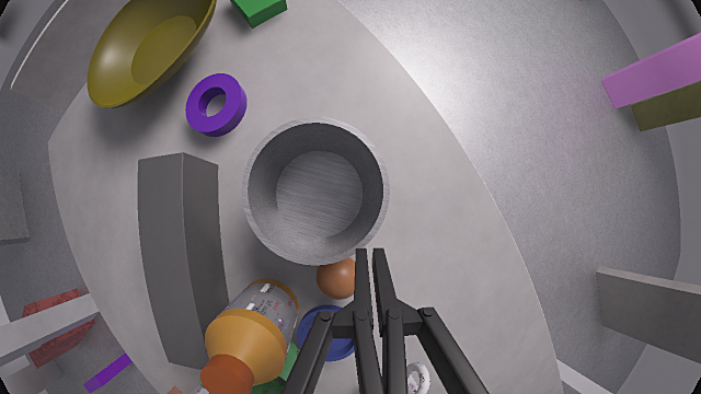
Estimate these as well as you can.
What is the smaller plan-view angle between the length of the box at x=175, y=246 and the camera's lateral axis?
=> 87 degrees
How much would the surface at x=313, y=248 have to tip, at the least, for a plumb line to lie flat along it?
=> 5 degrees
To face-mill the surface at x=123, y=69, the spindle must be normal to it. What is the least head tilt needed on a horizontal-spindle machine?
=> 54 degrees
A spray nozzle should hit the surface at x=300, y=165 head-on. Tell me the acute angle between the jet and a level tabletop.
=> 90 degrees
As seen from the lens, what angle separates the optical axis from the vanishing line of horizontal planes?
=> 85 degrees
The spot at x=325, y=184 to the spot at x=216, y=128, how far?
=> 0.117 metres
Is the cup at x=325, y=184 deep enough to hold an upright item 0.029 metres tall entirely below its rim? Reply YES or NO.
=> YES
